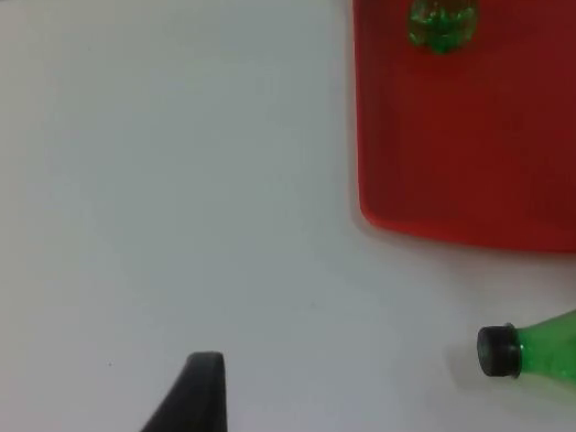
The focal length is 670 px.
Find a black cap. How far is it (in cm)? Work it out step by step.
Position in the image: (499, 351)
Opposite edges: (499, 326), (499, 376)
Size in the image = 376 - 326 = 50 px
Real size ≈ 2.9 cm
Distance from the camera = focal length · real size / size in the image = 670 · 2.9 / 50 = 38.9 cm
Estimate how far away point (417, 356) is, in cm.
43.2
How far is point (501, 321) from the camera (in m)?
0.45
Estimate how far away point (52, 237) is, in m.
0.51
